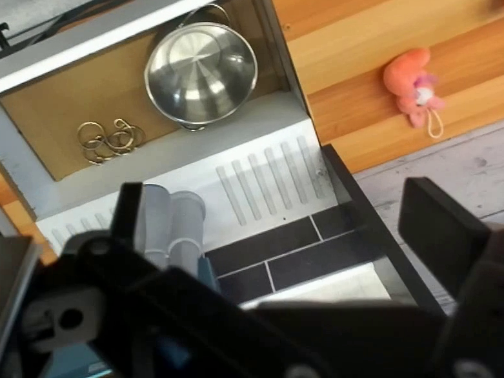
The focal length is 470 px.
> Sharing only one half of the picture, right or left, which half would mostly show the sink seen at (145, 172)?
Left
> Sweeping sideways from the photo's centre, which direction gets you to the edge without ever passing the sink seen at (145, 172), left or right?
Right
